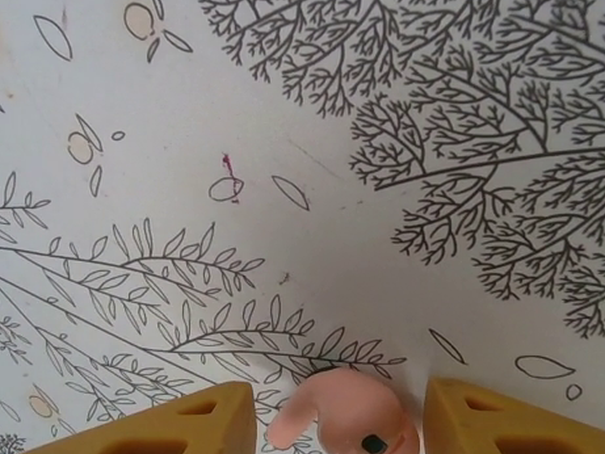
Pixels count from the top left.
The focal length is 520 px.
> 6.4 inches: is the surface at (459, 66) farther than that from the camera?
1) No 2) Yes
1)
> 7 inches: is the surface at (427, 151) farther than that from the camera?
1) Yes 2) No
2)
> 4.2 inches: is the surface at (360, 193) farther than that from the camera?
1) Yes 2) No
2)
> 8 inches: is the surface at (109, 265) farther than that from the camera?
1) Yes 2) No
2)
> 5.9 inches: is the surface at (280, 246) farther than that from the camera?
1) Yes 2) No
2)
> 8 inches: is the surface at (519, 371) farther than that from the camera?
1) Yes 2) No
2)
> Along the viewing direction, how far away is the surface at (43, 121)?
1) 3.9 inches 2) 2.5 inches
1)
